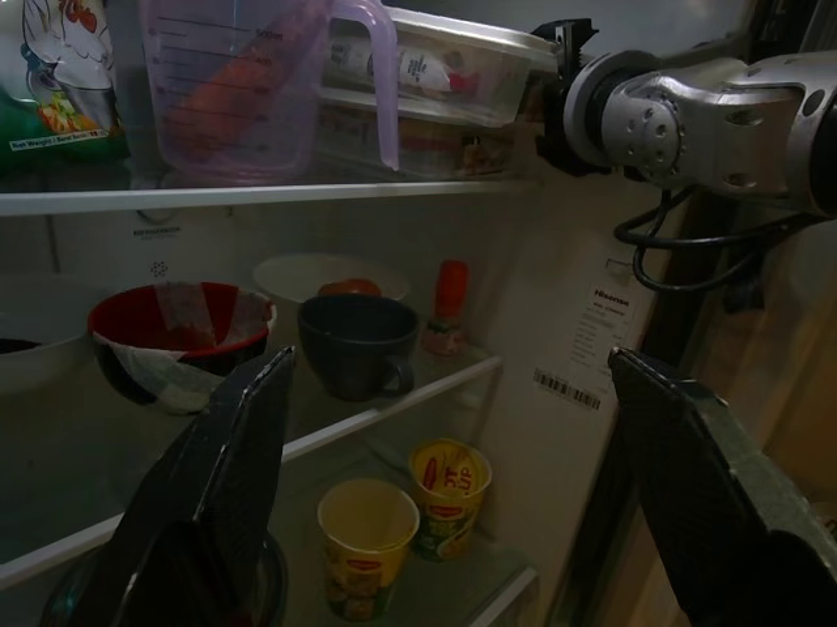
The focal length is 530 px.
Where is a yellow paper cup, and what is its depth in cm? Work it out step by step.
Location: (368, 519)
Opposite edges: (325, 554), (409, 545)
Size in the image = √((409 - 325)² + (554 - 545)²) = 84 px
Physical size ≈ 7.0 cm
Distance from the camera = focal length × physical size / size in the image = 530 × 7.0 / 84 = 44.2 cm
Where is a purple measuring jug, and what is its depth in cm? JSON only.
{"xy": [233, 64], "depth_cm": 27.9}
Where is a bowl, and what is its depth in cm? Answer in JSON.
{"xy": [170, 340], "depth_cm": 40.8}
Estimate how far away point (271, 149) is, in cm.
30.6
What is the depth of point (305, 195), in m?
0.307
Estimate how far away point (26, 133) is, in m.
0.237
